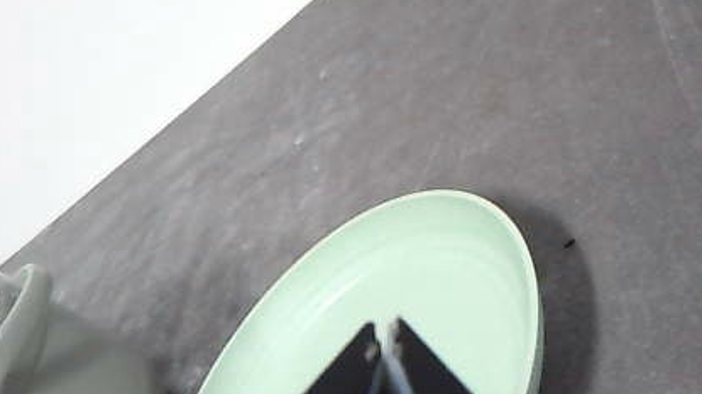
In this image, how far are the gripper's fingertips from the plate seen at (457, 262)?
Around 0.196 meters.
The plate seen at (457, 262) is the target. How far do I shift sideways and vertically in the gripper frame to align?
0.031 meters right, then 0.074 meters down.
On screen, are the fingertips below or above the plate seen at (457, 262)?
Below.
